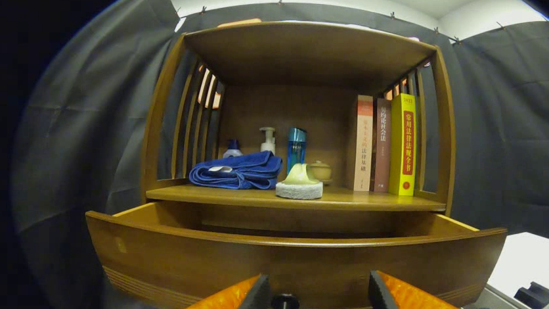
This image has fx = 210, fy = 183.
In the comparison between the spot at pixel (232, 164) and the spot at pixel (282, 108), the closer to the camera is the spot at pixel (232, 164).
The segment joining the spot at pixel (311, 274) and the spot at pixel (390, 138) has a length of 0.461m.
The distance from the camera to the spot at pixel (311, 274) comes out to 0.136m.
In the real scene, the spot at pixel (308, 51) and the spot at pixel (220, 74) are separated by 0.292m, point to point.
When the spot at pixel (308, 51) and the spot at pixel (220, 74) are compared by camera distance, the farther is the spot at pixel (220, 74).
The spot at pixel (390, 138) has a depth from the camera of 0.483m.
